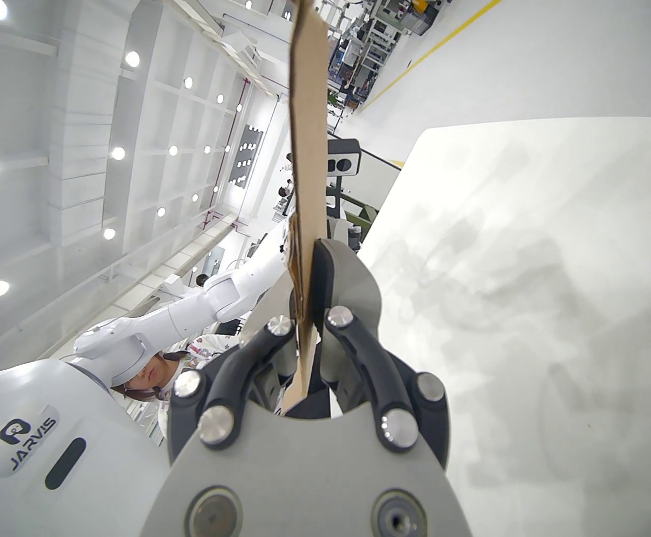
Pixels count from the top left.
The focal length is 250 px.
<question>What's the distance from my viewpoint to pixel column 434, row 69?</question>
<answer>about 2.26 m</answer>
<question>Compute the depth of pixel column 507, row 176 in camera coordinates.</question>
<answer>about 0.28 m</answer>
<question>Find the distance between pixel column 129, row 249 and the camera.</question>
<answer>about 5.27 m</answer>
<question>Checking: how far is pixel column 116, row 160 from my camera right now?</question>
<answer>about 4.07 m</answer>
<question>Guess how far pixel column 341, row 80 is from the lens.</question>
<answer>about 4.87 m</answer>
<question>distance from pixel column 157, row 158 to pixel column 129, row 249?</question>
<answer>about 2.12 m</answer>
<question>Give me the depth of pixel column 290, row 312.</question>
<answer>about 0.10 m</answer>
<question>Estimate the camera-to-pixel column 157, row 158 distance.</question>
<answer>about 4.82 m</answer>
